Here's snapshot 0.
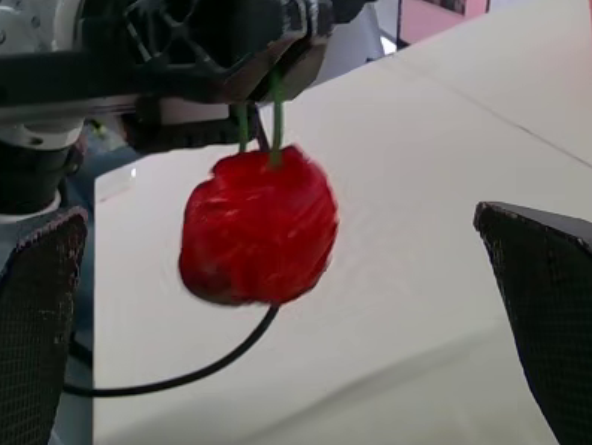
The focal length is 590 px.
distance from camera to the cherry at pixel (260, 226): 11.5 centimeters.
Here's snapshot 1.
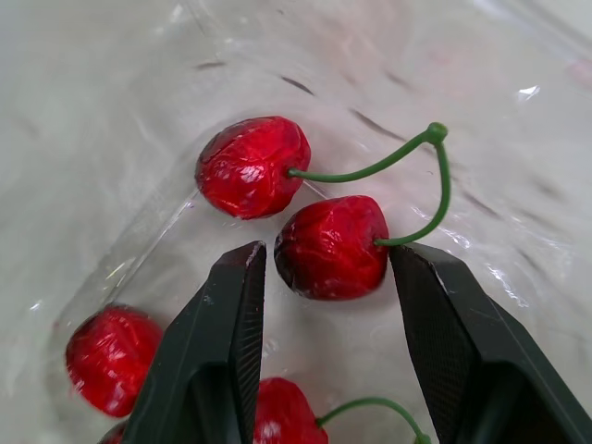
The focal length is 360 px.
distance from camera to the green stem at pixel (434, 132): 9.4 centimeters.
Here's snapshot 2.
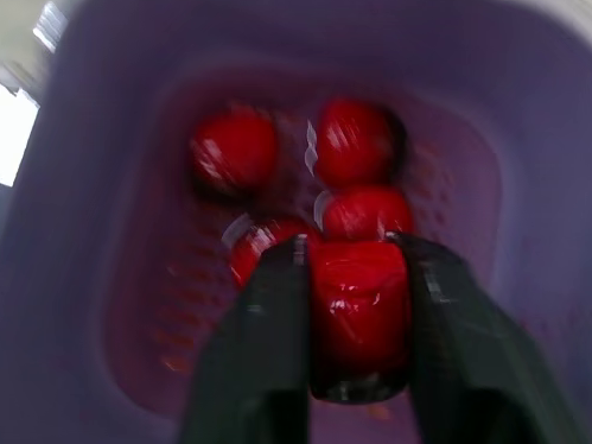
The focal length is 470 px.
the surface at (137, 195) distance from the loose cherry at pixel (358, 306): 10.8 centimeters.
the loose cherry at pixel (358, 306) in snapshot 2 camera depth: 7.3 centimeters.
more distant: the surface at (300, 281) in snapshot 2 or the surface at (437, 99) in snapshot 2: The surface at (437, 99) in snapshot 2.
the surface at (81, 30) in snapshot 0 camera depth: 14.1 centimeters.
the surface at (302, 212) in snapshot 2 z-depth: 16.0 centimeters.
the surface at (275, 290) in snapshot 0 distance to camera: 11.9 centimeters.
